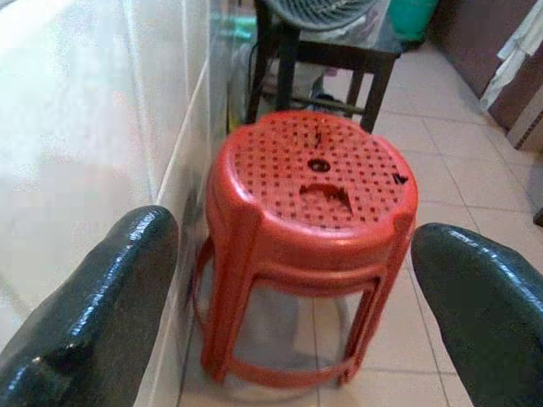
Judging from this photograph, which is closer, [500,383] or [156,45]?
[500,383]

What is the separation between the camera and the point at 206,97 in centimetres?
69.8

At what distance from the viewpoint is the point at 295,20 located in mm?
601

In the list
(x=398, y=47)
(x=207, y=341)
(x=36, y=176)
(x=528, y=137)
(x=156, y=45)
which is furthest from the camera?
(x=528, y=137)

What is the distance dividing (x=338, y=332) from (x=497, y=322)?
832 millimetres

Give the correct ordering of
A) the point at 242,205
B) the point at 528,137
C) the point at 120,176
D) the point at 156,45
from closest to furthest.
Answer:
the point at 120,176
the point at 156,45
the point at 242,205
the point at 528,137

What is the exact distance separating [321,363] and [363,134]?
20.02 inches

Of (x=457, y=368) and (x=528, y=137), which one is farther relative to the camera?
(x=528, y=137)

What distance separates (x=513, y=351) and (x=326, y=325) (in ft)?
2.741

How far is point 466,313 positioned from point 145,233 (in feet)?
0.238

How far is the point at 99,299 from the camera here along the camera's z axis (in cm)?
6.2

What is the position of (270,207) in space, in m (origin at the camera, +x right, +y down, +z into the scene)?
(-0.002, 0.005, 0.455)

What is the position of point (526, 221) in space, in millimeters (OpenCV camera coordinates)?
(815, 57, 1164)

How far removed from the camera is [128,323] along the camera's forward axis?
0.069m

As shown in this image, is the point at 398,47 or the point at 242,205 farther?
the point at 398,47

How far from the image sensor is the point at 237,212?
457mm

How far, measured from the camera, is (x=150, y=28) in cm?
31.8

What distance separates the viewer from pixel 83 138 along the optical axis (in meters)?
0.217

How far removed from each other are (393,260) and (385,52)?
65.3cm

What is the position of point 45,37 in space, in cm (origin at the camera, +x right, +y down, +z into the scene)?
(-10.5, -7.7, 17.3)

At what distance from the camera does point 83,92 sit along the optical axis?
0.697ft

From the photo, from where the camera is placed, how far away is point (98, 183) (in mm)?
242

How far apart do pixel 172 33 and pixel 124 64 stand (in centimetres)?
14.8
